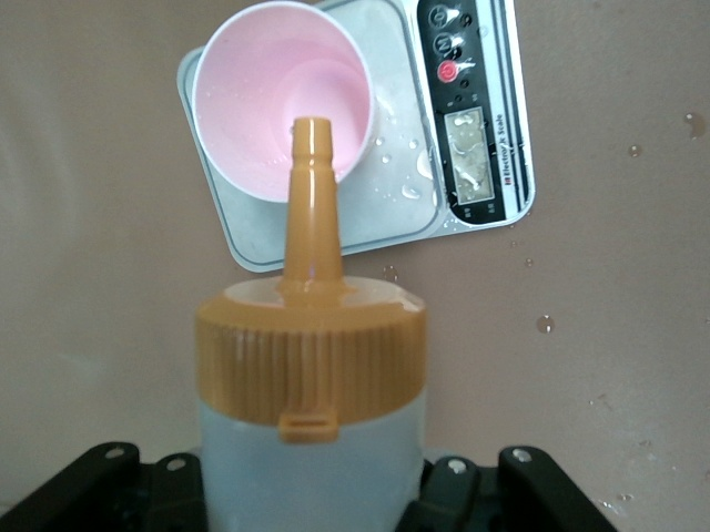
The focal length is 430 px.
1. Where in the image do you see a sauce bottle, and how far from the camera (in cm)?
(312, 443), 7.4 cm
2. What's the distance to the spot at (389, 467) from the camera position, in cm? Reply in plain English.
The estimated depth of the spot at (389, 467) from the camera is 9.0 cm.
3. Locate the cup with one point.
(280, 100)
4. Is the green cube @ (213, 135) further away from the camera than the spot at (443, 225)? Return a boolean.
I can't find the green cube in this picture.
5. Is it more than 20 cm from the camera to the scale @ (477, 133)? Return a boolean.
true
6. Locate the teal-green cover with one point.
I can't tell, because I don't see any teal-green cover.
